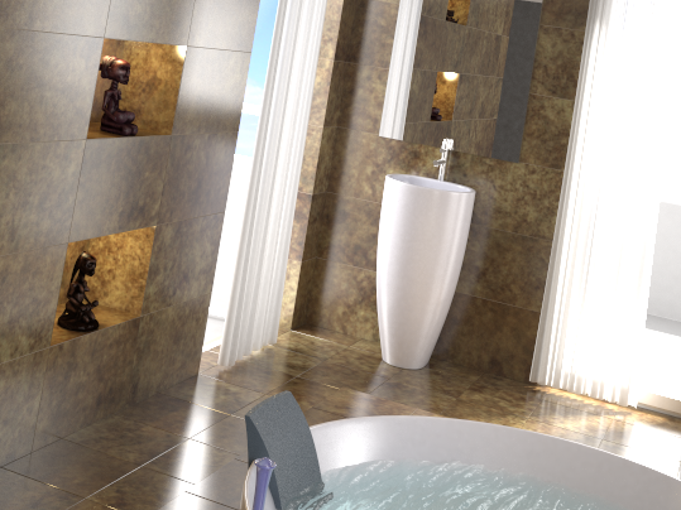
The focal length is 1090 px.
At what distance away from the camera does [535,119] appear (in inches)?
221

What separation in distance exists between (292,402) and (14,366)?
93 centimetres

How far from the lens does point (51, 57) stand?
3.51 metres

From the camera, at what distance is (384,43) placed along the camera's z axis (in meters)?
5.85

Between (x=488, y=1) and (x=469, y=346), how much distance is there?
5.80 ft

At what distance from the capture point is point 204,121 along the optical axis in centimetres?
458

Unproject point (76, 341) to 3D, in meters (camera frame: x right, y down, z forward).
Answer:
(-0.94, 0.29, 4.11)

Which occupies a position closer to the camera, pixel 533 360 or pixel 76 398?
pixel 76 398

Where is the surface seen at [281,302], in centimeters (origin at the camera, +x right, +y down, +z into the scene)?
(-29, 22, 563)

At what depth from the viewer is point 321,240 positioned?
6.13 m

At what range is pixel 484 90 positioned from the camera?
5682 millimetres

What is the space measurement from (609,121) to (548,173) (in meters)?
0.41

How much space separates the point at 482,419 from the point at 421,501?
1248 mm

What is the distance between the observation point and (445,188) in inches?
227

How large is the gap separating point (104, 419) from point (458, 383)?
1.89 meters

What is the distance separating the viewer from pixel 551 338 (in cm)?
569

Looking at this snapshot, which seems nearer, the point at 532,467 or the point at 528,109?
the point at 532,467

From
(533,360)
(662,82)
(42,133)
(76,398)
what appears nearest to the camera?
(42,133)

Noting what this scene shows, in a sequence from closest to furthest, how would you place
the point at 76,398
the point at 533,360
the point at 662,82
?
the point at 76,398 → the point at 662,82 → the point at 533,360

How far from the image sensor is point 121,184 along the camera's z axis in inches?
162

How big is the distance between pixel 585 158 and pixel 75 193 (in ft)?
8.92

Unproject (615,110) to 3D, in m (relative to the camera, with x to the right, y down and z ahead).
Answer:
(1.37, -0.70, 5.43)

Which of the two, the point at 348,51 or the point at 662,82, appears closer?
the point at 662,82
